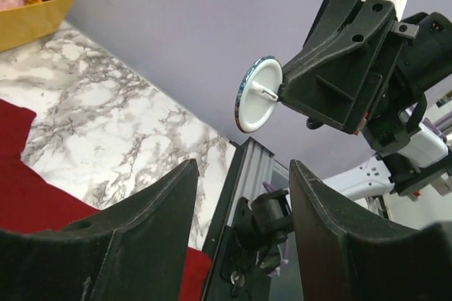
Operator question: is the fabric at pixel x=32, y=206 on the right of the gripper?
no
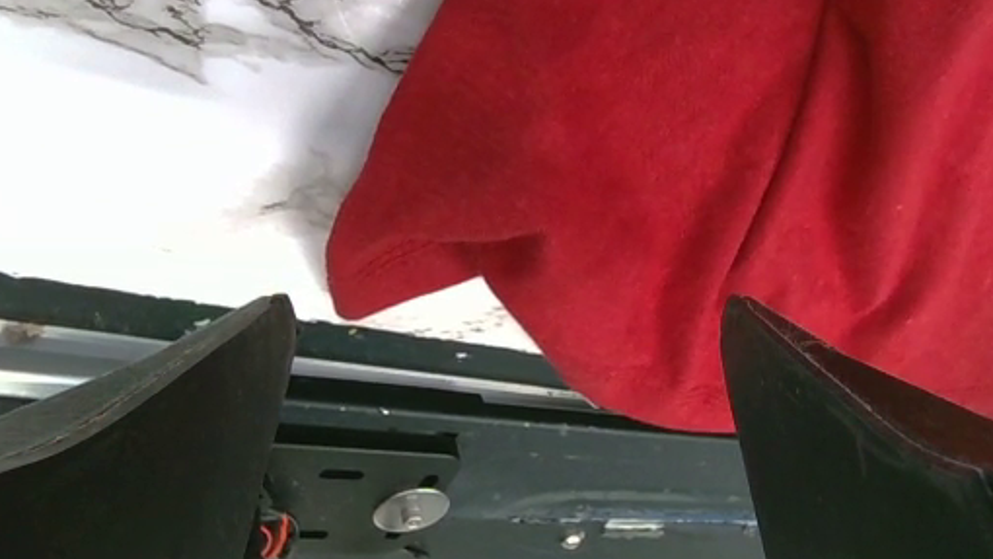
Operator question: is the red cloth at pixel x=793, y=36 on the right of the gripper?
yes
